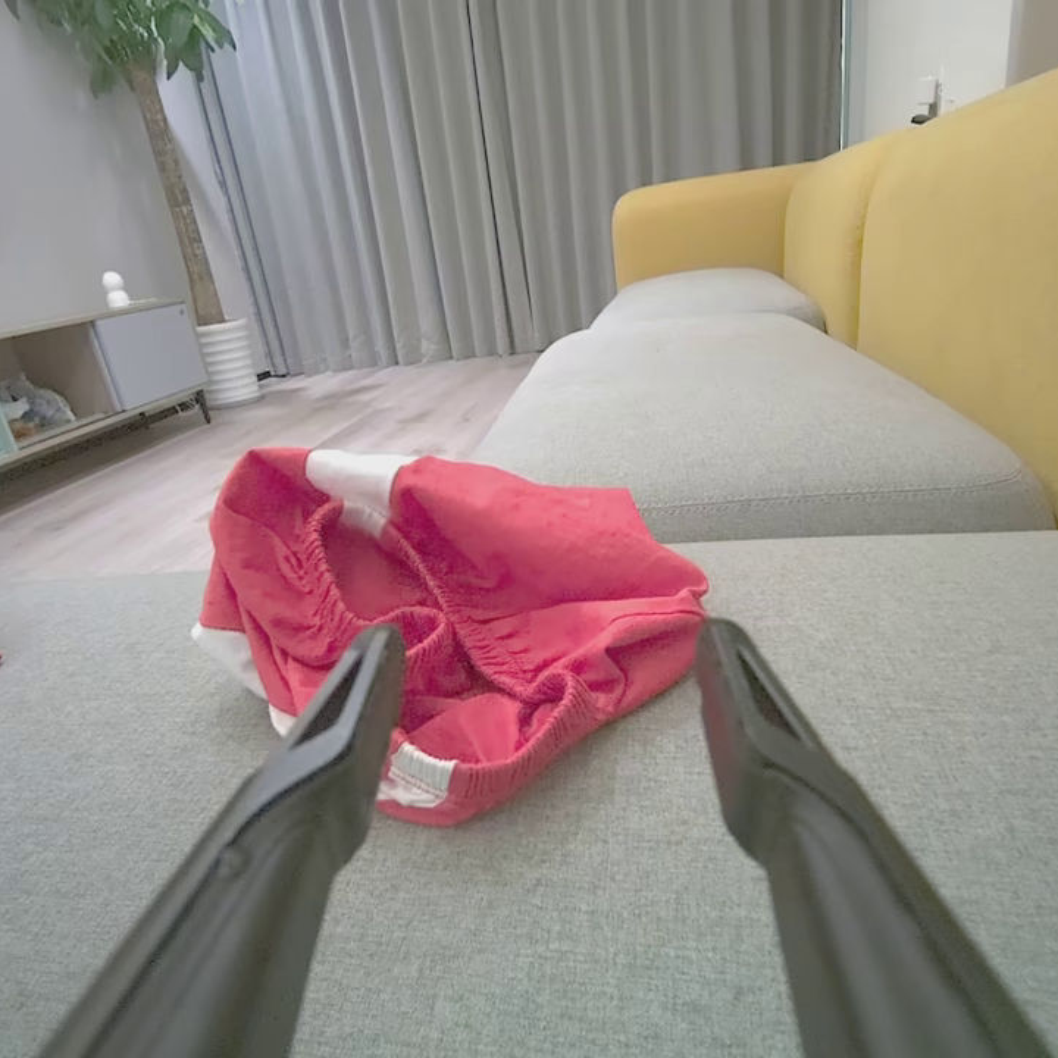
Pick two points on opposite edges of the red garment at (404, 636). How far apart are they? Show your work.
True size ~ 19.6 cm
Edge pixels: (204, 602), (673, 682)
Apparent size = sqrt((673 - 204)**2 + (682 - 602)**2) = 476 px
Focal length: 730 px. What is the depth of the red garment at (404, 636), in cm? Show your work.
Distance from the camera = focal length * true size / apparent size = 730 * 19.6 / 476 = 30.1 cm
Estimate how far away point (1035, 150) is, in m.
0.689
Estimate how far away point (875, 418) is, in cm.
70.8
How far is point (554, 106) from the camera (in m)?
3.231
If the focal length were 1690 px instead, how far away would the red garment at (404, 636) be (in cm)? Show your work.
Distance from the camera = focal length * true size / apparent size = 1690 * 19.6 / 476 = 69.6 cm
